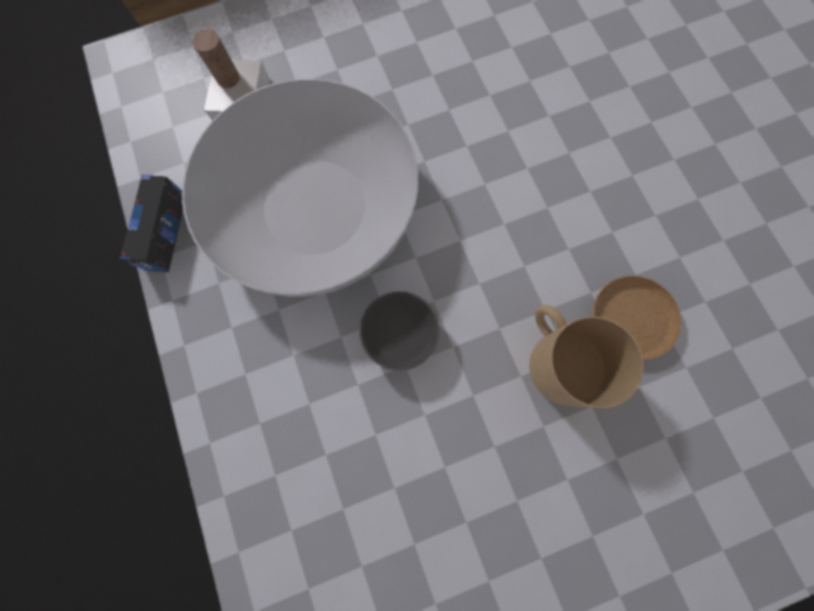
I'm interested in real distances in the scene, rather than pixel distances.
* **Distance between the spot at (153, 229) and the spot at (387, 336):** 11.4 inches
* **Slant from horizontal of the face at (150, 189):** 0 degrees
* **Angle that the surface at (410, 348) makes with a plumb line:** 90 degrees
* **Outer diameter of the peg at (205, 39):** 1.2 inches
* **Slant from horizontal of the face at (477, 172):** 0 degrees
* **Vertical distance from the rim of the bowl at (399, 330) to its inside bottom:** 1.0 inches
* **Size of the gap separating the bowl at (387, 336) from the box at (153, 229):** 9.7 inches
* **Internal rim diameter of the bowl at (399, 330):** 3.2 inches
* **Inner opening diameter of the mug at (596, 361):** 3.2 inches
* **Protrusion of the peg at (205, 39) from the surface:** 2.2 inches
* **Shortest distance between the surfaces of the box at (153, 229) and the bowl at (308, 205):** 1.5 inches
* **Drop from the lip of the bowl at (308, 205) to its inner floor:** 2.5 inches
